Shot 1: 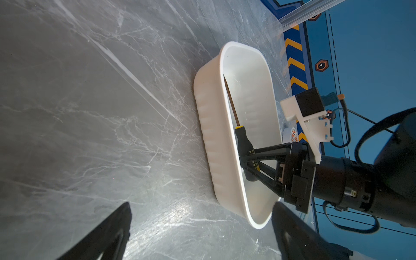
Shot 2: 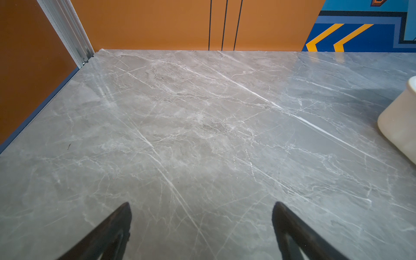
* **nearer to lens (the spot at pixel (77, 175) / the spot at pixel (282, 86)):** the spot at pixel (77, 175)
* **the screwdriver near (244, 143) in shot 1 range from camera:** 10.4 inches
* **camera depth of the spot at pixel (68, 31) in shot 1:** 5.1 inches
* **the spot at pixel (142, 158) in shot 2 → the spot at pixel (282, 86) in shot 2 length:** 11.5 inches
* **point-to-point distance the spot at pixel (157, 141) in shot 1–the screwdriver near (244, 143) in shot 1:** 6.1 inches
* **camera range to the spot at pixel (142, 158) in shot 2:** 7.4 inches
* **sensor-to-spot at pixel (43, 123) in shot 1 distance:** 4.5 inches
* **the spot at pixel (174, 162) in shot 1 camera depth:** 7.5 inches
